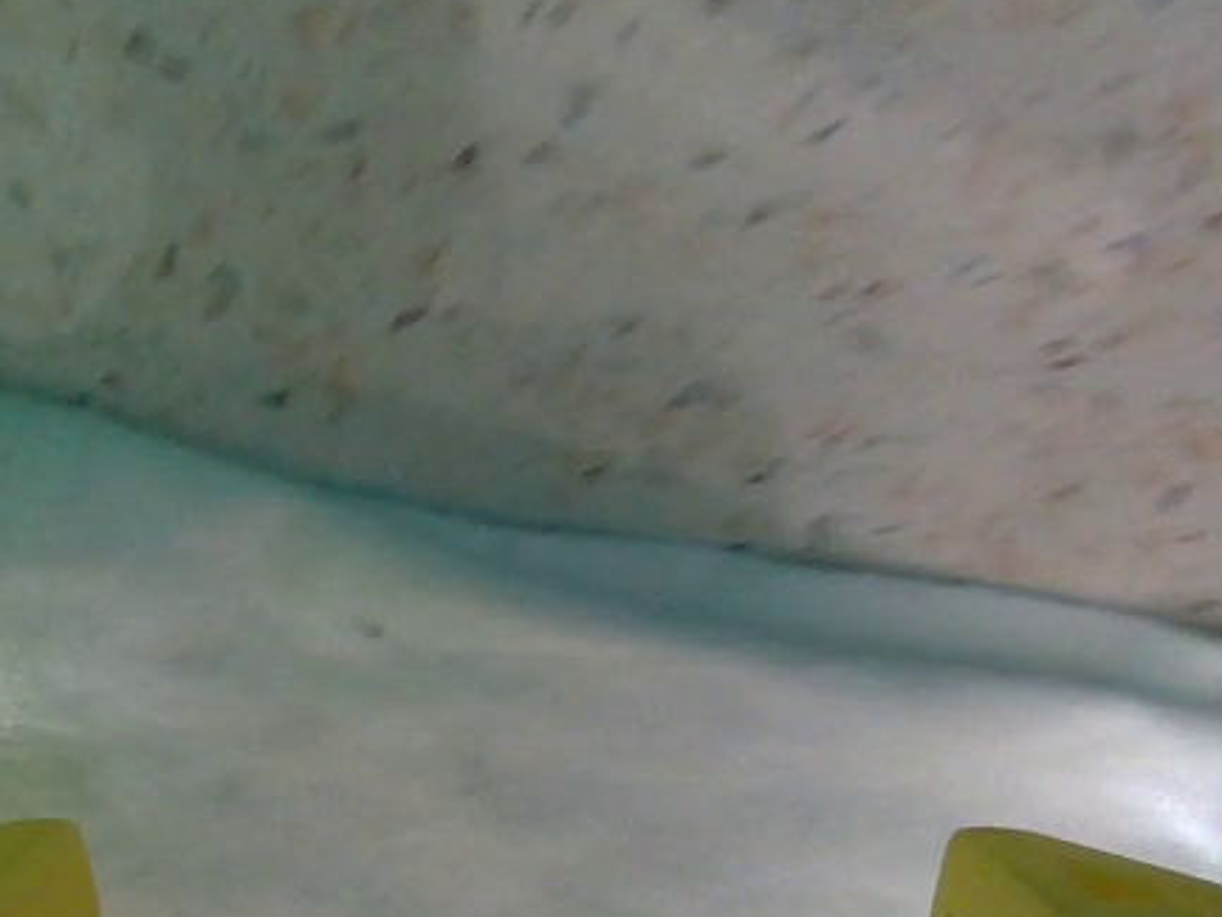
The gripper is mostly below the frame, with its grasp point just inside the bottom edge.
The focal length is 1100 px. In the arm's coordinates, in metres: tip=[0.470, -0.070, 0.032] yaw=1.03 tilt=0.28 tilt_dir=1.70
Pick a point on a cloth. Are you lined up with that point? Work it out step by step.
Cloth: pixel (441, 791)
Where the gripper would land: (473, 771)
Offset right in the image: about -0.003 m
Offset up in the image: about -0.003 m
Image right, in the arm's axes = (cos(yaw), sin(yaw)) = (cos(1.03), sin(1.03)) = (0.515, 0.857)
Image up, in the arm's axes = (-sin(yaw), cos(yaw)) = (-0.857, 0.515)
Move = offset right * image right + offset up * image up = -0.003 * (0.515, 0.857) + (-0.003) * (-0.857, 0.515) = (0.001, -0.004) m
Target = tip + move = (0.470, -0.070) + (0.001, -0.004) = (0.471, -0.074) m
Length of the move = sqrt(0.001^2 + (-0.004)^2) = 0.004 m
Lined up (within 0.02 m)? 0.004 < 0.02, so yes
